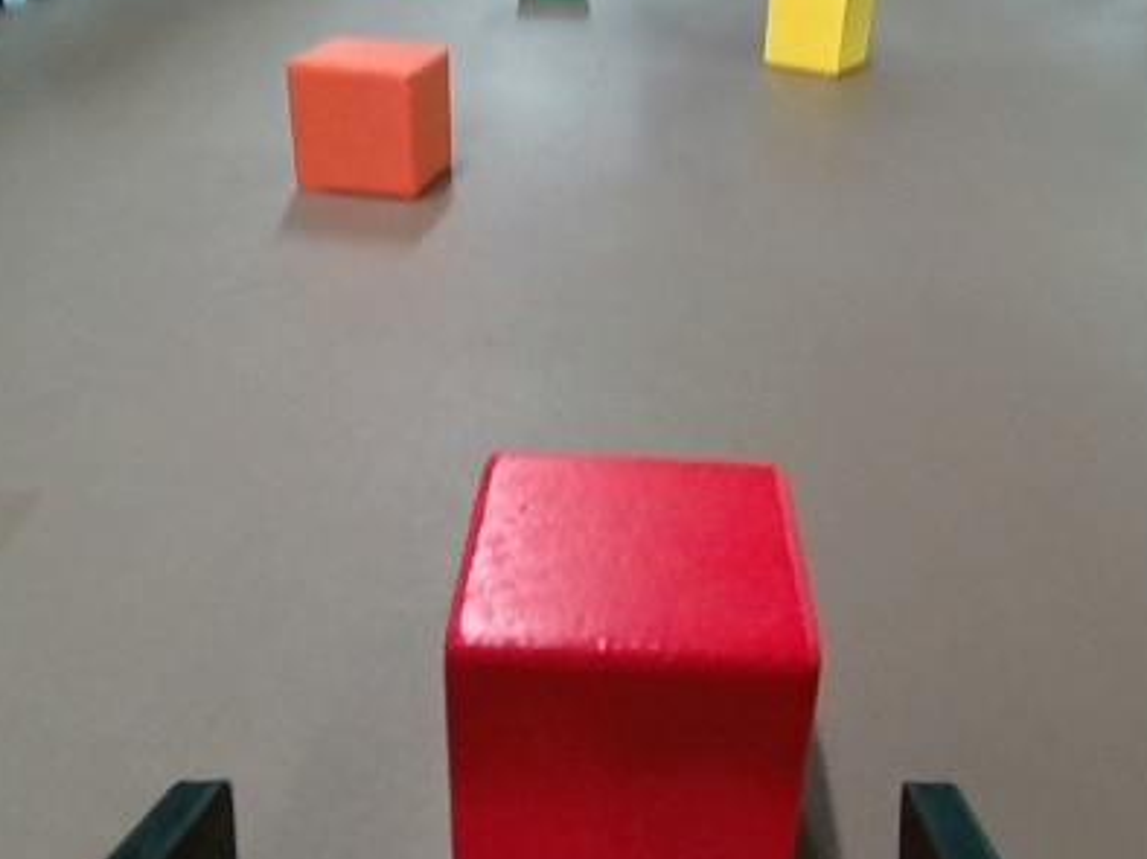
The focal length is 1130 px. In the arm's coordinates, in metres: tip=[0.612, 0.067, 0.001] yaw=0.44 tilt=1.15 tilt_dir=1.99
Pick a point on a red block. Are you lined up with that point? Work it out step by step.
Red block: pixel (633, 674)
Going straight down, the gripper lands at: (570, 808)
Error right in the picture ≈ 0.009 m
Error up in the picture ≈ -0.006 m, after correcting for the viewing angle (in raw pixels, the point is above the landing spot)
Picture right, in the arm's axes = (cos(yaw), sin(yaw)) = (cos(0.44), sin(0.44)) = (0.905, 0.426)
Picture up, in the arm's axes = (-sin(yaw), cos(yaw)) = (-0.426, 0.905)
Move = error right × picture right + error up × picture up = 0.009 × (0.905, 0.426) + (-0.006) × (-0.426, 0.905) = (0.011, -0.002) m
New position = tip + move = (0.612, 0.067) + (0.011, -0.002) = (0.623, 0.065) m
Distance to move = √(0.011² + (-0.002)²) = 0.011 m
Lined up (within 0.02 m)? 0.011 < 0.02, so yes
